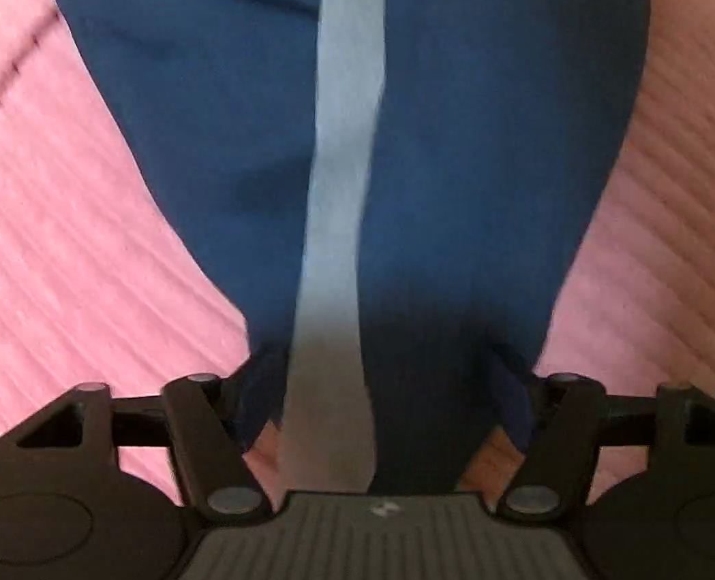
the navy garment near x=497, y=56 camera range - 7.1 inches
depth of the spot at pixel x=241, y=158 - 7.1 inches
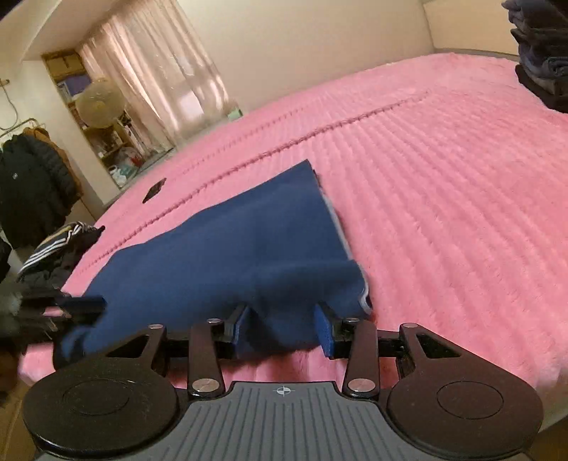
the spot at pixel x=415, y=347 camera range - 2.8 inches
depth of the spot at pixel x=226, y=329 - 3.9 inches
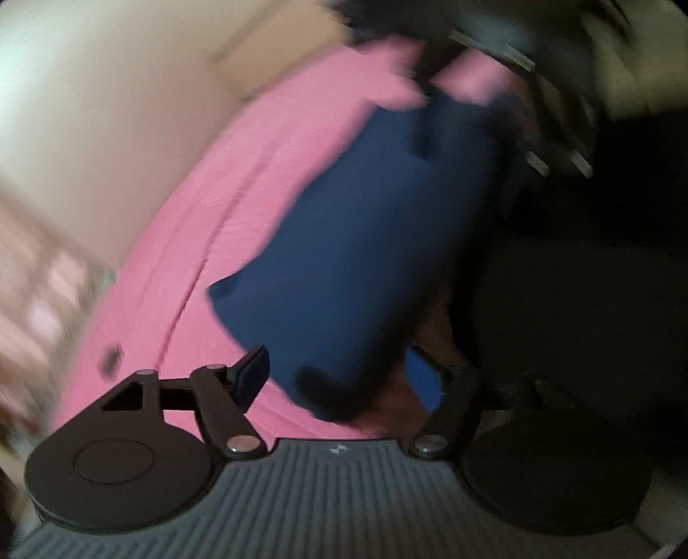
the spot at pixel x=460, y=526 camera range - 1.4 inches
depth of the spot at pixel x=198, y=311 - 15.6 inches
